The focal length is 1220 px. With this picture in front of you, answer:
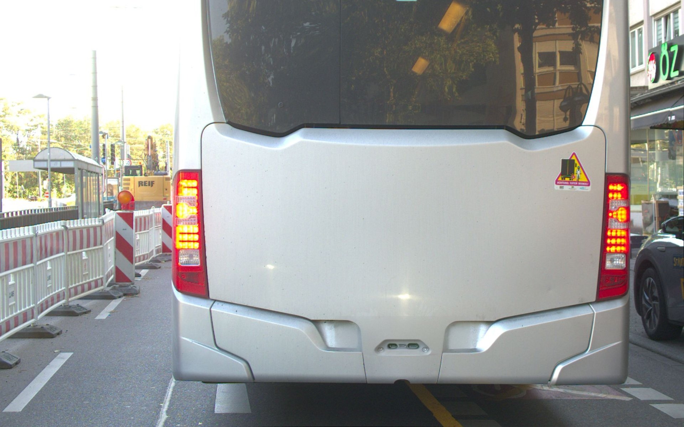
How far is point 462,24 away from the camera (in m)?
6.47

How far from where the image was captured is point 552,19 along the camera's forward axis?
6481 millimetres

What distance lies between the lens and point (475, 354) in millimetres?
6498

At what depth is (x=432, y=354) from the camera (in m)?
6.44

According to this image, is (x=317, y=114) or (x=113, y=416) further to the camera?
(x=113, y=416)

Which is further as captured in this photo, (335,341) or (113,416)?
(113,416)

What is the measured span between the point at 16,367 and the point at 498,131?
5.25m

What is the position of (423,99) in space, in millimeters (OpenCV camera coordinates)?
(446, -577, 6472)

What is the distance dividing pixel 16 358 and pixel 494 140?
216 inches

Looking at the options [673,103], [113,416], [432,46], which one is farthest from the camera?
[673,103]

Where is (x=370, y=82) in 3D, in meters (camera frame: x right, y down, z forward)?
(0.16, -0.67, 6.47)

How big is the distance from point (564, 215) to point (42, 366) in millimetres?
5528

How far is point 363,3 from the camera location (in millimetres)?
6471

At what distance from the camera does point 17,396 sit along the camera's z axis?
8.79 meters

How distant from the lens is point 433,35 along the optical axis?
21.1ft

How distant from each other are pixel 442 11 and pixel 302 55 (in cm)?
78

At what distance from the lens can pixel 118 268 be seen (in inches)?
688

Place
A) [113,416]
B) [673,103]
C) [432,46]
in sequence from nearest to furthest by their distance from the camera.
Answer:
1. [432,46]
2. [113,416]
3. [673,103]

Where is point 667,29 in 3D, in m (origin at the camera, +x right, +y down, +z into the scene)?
(9.12, -4.97, 33.98)

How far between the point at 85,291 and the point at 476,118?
955 centimetres

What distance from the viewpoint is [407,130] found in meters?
6.44

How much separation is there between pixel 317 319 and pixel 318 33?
1.51m

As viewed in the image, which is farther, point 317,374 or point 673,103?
point 673,103
